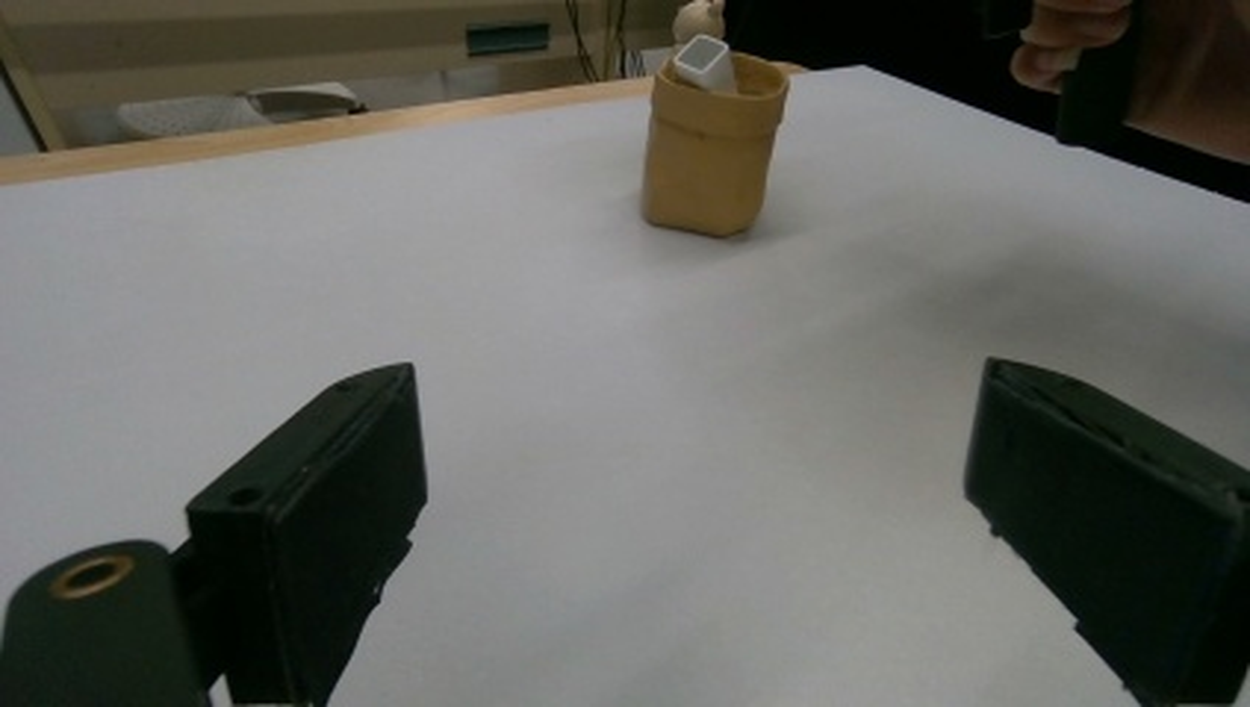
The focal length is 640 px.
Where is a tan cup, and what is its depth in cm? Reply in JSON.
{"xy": [714, 128], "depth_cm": 30.1}
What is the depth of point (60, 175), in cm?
37.3
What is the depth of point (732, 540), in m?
0.20
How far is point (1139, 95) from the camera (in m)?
0.27
